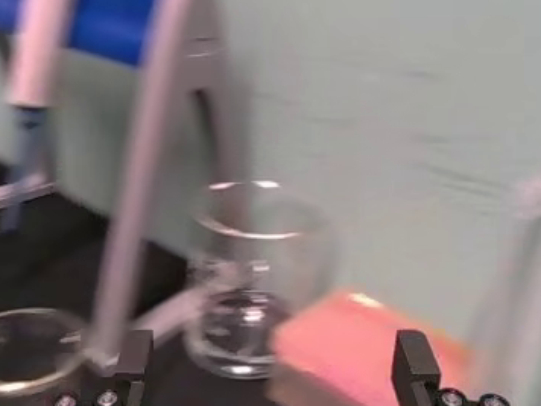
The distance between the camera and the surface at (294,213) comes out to 443 mm.
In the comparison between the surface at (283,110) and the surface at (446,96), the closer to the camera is the surface at (446,96).
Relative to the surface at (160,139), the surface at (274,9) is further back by 59 mm.
